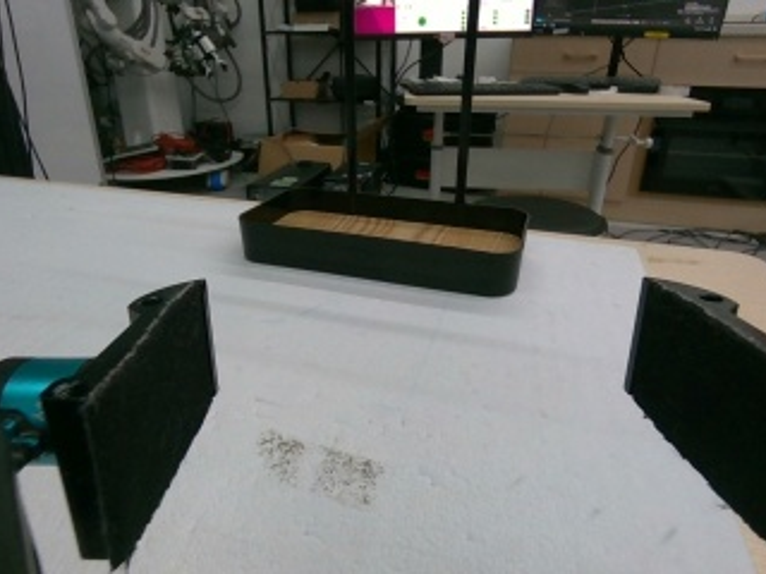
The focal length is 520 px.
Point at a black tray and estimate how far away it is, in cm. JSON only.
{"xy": [381, 257], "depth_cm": 33.6}
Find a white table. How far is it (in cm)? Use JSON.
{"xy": [1, 252], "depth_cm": 39.0}
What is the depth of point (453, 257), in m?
0.319
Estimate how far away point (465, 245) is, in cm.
38.0
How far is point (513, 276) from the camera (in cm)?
31.9
